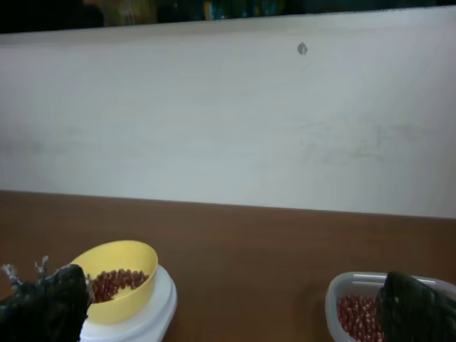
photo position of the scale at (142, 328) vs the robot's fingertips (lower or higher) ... lower
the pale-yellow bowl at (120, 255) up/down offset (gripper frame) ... down: 22.5 cm
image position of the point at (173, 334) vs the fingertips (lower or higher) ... lower
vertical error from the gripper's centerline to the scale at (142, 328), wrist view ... down: 25.7 cm
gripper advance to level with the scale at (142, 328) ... 18.6 cm
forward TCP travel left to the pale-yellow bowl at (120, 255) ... 28.2 cm
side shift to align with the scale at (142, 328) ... left: 11.5 cm
